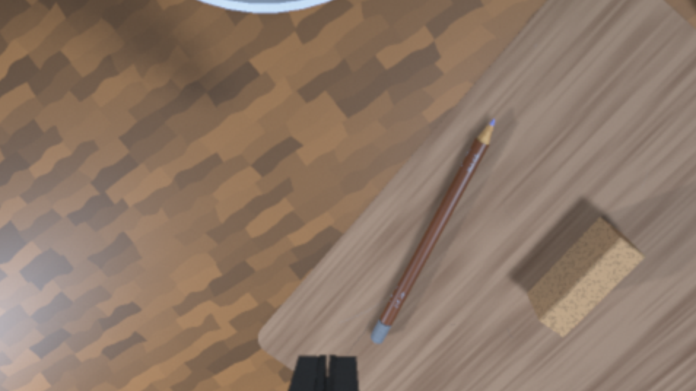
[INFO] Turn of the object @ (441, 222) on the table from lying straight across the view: 67°
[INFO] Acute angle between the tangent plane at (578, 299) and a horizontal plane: 0°
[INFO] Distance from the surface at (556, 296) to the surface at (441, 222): 2.6 inches
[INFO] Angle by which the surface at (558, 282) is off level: 90°
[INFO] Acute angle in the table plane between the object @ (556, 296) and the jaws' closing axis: 55°
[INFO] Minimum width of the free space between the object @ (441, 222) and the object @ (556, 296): 2.3 inches
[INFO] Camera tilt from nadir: 21°
